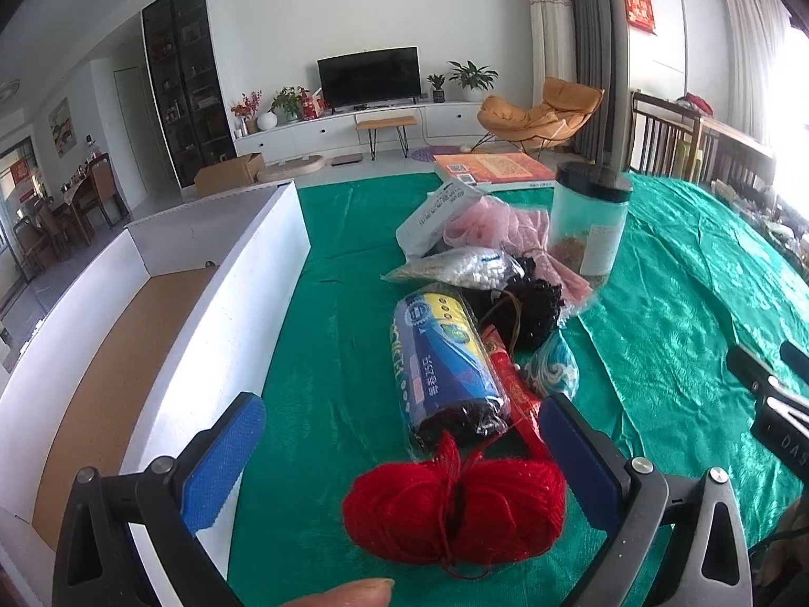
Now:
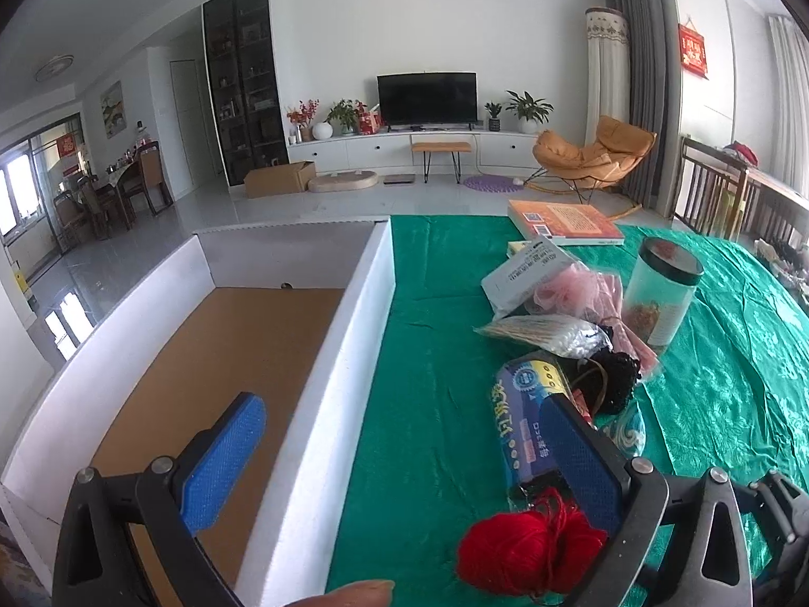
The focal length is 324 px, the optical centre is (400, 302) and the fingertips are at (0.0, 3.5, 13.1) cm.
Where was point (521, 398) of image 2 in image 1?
[412, 334]
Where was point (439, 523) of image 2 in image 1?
[338, 479]
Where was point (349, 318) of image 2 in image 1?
[228, 270]
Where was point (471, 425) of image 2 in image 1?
[372, 372]
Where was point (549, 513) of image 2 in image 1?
[444, 463]
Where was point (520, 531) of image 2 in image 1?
[402, 482]
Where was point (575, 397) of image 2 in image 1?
[485, 332]
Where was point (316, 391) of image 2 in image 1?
[185, 337]
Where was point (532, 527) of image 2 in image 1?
[416, 477]
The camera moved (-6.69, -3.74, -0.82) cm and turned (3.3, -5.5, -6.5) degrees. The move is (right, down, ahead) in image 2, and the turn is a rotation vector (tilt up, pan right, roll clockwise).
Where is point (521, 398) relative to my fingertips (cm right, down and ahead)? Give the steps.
Same point in image 1: (412, 334)
Lens distortion: too large to triangulate
Depth by eye ≈ 22.9 cm
Right of the camera ≈ 9.3 cm
Down from the camera ≈ 7.4 cm
From the fingertips = (right, down, depth) - fingertips = (9.3, 7.4, 22.9) - (0.0, 3.5, 13.1) = (9.3, 3.9, 9.8) cm
Would the fingertips close on that exact spot? no
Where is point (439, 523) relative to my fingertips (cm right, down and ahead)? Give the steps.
Same point in image 1: (338, 479)
Lens distortion: too large to triangulate
Depth by eye ≈ 19.7 cm
Right of the camera ≈ 2.9 cm
Down from the camera ≈ 16.3 cm
From the fingertips = (right, down, depth) - fingertips = (2.9, 16.3, 19.7) - (0.0, 3.5, 13.1) = (2.9, 12.8, 6.6) cm
Would the fingertips close on that exact spot? no
